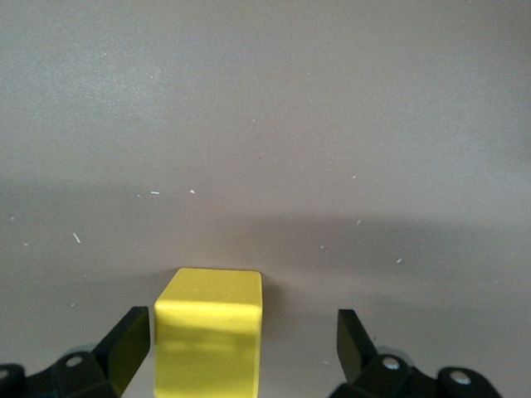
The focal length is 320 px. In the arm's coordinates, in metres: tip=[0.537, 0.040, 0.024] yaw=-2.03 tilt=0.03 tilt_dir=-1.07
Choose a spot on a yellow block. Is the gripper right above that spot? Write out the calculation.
Yellow block: pixel (209, 308)
Going straight down, the gripper lands at: (246, 317)
Offset right in the image ~ -0.016 m
Offset up in the image ~ 0.011 m
Image right, in the arm's axes = (cos(yaw), sin(yaw)) = (cos(-2.03), sin(-2.03)) = (-0.443, -0.896)
Image up, in the arm's axes = (-sin(yaw), cos(yaw)) = (0.896, -0.443)
Move = offset right * image right + offset up * image up = -0.016 * (-0.443, -0.896) + 0.011 * (0.896, -0.443) = (0.017, 0.009) m
New position = tip + move = (0.537, 0.040) + (0.017, 0.009) = (0.554, 0.049) m
Length of the move = sqrt(0.017**2 + 0.009**2) = 0.019 m
Lined up (within 0.02 m)? 0.019 < 0.02, so yes
